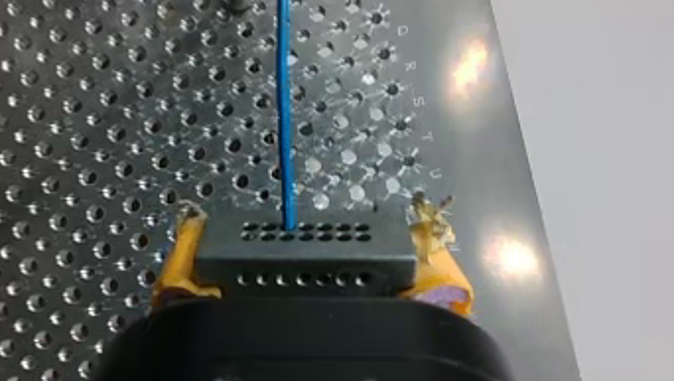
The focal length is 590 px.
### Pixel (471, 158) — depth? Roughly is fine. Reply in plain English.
Pixel (471, 158) sits 322 mm from the camera.

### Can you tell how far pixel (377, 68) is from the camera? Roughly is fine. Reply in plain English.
The distance between the lens and pixel (377, 68) is 324 mm.

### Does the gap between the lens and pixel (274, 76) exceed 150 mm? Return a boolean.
true

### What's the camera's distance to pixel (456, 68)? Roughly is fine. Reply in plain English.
As far as I can tell, pixel (456, 68) is 325 mm from the camera.

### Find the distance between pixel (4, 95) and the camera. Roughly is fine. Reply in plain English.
The distance from the camera to pixel (4, 95) is 314 mm.

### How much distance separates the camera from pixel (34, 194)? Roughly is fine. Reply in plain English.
From the lens, pixel (34, 194) is about 311 mm away.

